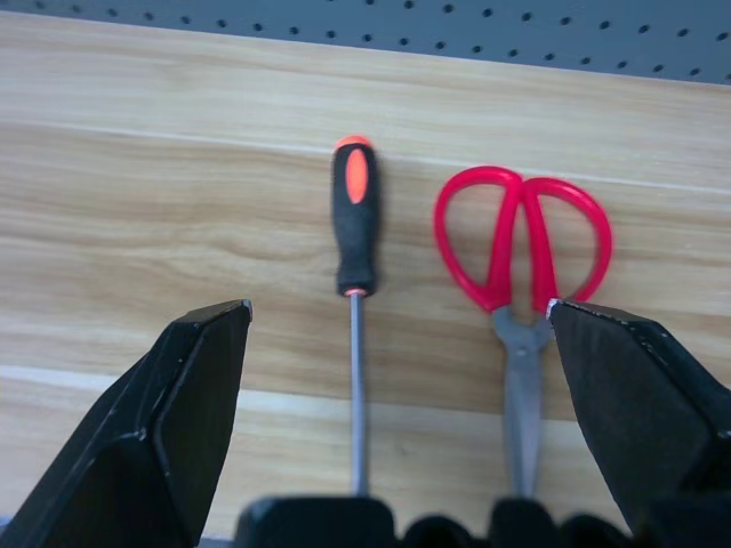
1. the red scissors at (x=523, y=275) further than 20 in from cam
no
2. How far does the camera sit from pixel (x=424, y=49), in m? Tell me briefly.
From the lens, pixel (x=424, y=49) is about 0.277 m away.
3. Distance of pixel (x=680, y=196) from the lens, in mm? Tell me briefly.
Pixel (x=680, y=196) sits 235 mm from the camera.
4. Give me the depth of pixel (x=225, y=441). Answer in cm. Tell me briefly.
The distance from the camera to pixel (x=225, y=441) is 8.5 cm.
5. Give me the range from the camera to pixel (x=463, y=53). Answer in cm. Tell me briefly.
Relative to the camera, pixel (x=463, y=53) sits at a depth of 27.7 cm.
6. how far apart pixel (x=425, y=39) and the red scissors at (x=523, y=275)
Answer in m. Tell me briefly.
Taking depth into account, pixel (x=425, y=39) and the red scissors at (x=523, y=275) are 0.160 m apart.
